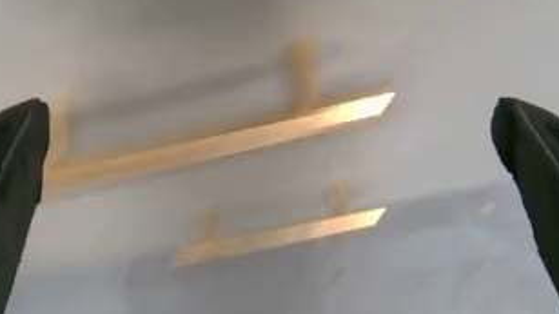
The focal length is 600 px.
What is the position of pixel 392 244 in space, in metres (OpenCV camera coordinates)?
(0.118, 0.092, 0.640)

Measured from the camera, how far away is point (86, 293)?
68.9cm

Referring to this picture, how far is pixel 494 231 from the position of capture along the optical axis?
0.63 meters

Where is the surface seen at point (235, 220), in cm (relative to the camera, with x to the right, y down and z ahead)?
(-3.7, 5.0, 47.2)

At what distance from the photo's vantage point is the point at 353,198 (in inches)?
18.36

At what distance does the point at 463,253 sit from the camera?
2.054 feet

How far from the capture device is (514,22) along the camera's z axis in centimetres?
24.9

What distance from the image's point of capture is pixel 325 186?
424 millimetres

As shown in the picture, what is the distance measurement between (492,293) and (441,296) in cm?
4.9

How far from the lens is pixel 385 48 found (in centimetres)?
24.5

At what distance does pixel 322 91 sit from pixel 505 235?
0.42 m

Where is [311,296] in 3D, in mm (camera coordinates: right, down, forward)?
(32, 149, 640)

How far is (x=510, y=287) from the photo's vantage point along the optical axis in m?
0.61

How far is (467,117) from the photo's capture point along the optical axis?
0.34m
